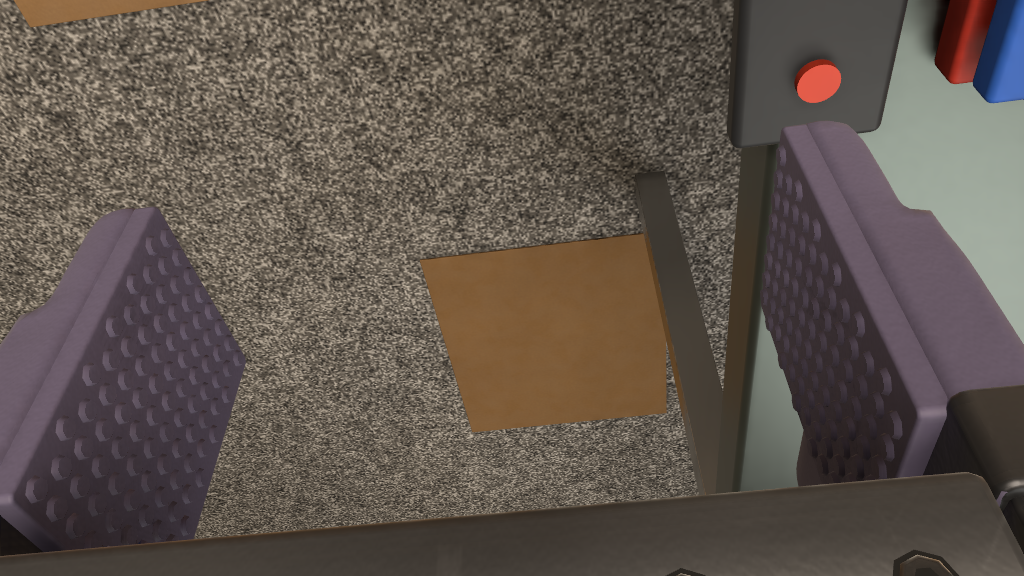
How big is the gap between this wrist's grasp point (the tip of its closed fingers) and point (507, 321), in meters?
1.429

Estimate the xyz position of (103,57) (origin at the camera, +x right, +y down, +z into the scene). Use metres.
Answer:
(-0.602, -0.340, 1.154)

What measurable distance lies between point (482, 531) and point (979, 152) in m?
0.354

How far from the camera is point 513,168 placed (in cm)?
130.7

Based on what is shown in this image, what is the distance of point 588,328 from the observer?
1.578 metres

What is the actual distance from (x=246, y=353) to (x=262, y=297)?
17.8cm

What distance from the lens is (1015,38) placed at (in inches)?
10.27

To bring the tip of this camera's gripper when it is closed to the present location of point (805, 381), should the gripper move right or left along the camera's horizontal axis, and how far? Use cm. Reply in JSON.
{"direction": "right", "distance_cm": 4.9}

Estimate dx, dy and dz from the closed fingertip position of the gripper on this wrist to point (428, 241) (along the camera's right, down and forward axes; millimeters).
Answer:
(-146, -79, 1286)

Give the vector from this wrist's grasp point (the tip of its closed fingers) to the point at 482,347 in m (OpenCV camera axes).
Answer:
(-0.055, 0.128, 1.481)

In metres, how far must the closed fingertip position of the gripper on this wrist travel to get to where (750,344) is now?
0.332

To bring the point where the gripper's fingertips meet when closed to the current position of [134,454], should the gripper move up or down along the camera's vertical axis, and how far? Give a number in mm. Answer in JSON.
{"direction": "down", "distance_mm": 28}

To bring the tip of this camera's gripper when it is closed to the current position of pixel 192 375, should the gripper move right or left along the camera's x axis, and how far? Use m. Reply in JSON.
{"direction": "left", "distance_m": 0.046}

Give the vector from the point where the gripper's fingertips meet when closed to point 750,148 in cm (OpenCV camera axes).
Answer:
(11.9, -6.1, 24.2)

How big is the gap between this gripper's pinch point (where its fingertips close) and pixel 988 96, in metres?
0.236

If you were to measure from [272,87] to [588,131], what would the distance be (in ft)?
1.626

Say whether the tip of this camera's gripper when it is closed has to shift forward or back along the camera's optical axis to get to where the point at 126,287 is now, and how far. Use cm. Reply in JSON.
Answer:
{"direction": "back", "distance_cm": 2.0}

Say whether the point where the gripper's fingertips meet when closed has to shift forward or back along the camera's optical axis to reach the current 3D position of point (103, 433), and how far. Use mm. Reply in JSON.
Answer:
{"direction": "back", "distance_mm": 30}

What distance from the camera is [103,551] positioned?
0.070m

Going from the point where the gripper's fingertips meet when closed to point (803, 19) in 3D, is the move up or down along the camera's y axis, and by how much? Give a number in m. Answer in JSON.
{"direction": "up", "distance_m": 0.091}
